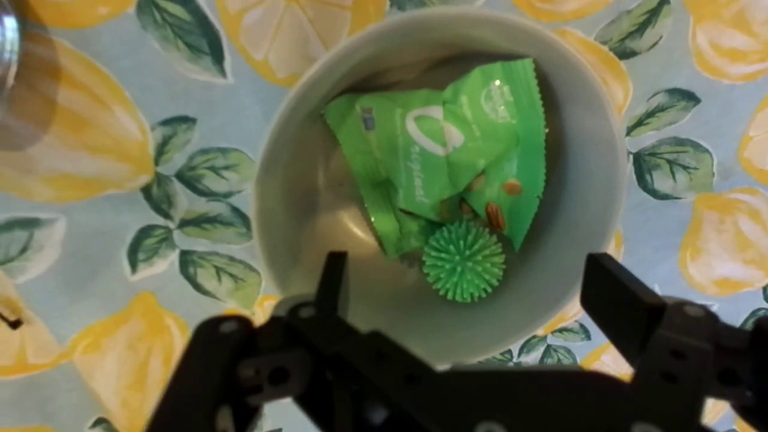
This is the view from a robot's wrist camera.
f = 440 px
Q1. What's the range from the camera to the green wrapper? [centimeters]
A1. Roughly 18.3 centimeters

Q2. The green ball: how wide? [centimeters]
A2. Roughly 3.8 centimeters

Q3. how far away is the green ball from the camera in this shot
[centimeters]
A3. Roughly 19.8 centimeters

